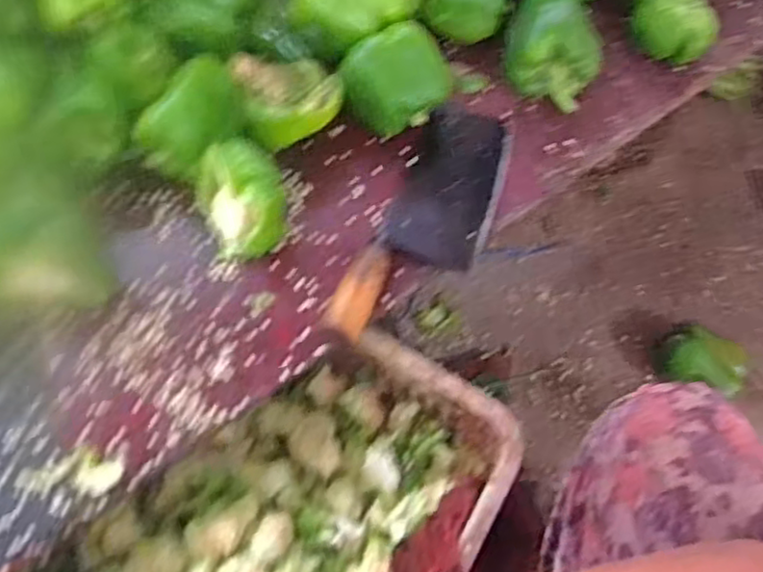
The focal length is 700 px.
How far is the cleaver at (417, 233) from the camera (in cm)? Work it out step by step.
Edges: (476, 112), (353, 342)
True size ≈ 23.2 cm
Size in pixels = sqrt((476 - 353)^2 + (342 - 112)^2) = 261 px
Depth = focal length * true size / size in pixels = 700 * 23.2 / 261 = 62.2 cm
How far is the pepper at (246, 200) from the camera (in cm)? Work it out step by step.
Edges: (241, 137), (241, 263)
True size ≈ 10.8 cm
Size in pixels = 263 - 137 = 126 px
Depth = focal length * true size / size in pixels = 700 * 10.8 / 126 = 60.0 cm
